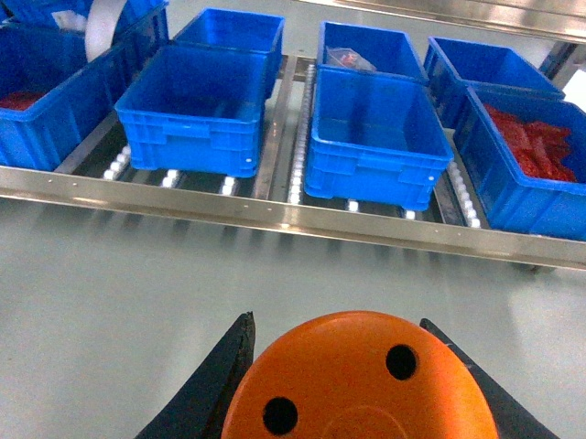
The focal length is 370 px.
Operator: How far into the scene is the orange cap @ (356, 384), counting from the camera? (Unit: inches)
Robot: 2.6 inches
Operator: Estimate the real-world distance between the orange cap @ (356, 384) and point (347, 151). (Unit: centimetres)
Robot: 79.9 centimetres
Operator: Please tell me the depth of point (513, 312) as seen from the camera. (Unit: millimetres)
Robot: 1184 millimetres
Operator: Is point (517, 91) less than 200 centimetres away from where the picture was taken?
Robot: yep
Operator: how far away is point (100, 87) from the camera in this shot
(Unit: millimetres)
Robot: 993 millimetres
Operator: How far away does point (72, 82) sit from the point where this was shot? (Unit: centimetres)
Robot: 86.6 centimetres
